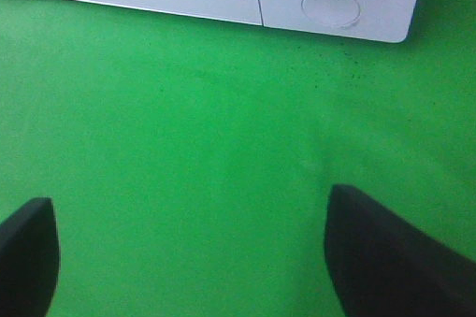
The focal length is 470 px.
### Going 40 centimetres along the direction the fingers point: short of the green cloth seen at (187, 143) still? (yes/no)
no

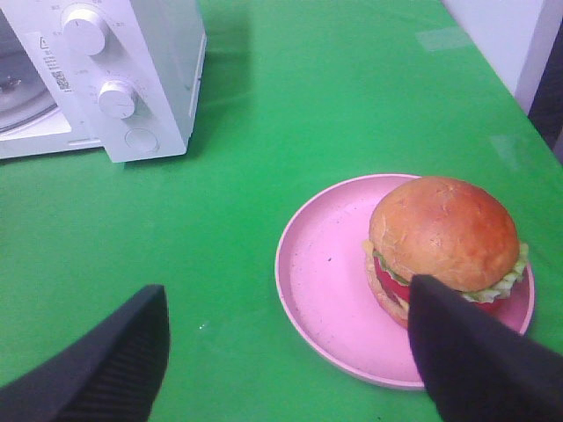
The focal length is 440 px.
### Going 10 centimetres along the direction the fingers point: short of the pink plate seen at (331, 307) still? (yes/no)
yes

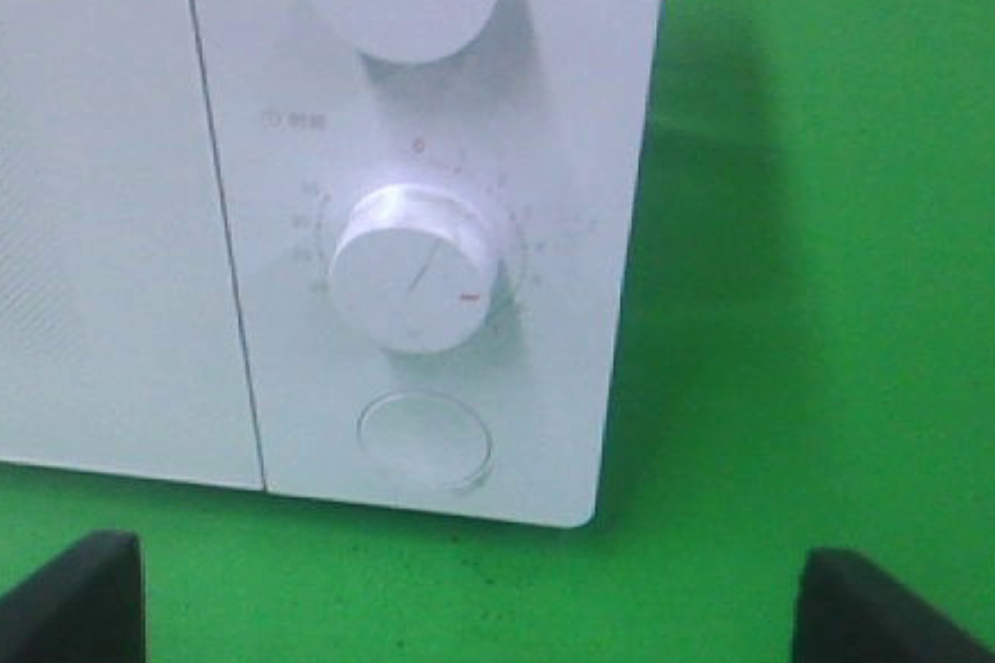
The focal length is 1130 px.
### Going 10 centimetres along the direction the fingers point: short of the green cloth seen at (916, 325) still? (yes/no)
yes

